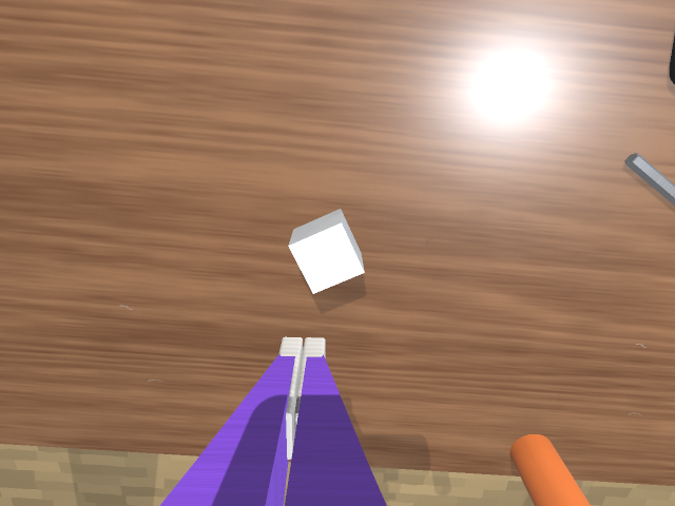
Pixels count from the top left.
1. depth from camera for the cylinder near (545, 473)
(1) 172 millimetres
(2) 104 millimetres
(3) 285 millimetres
(4) 471 millimetres
3
2. Let me know the depth of the cube near (326, 251).
(1) 231 millimetres
(2) 426 millimetres
(3) 784 millimetres
(4) 126 millimetres
1
3. Is the spot at (214, 254) nearer to the point the photo was taken from than the spot at (211, 12)?
(1) Yes
(2) No
2
4. please estimate depth for the spot at (227, 216)
(1) 257 millimetres
(2) 535 millimetres
1
5. Say how far the cylinder near (545, 473) is from the cube near (326, 251).
(1) 219 millimetres
(2) 321 millimetres
1
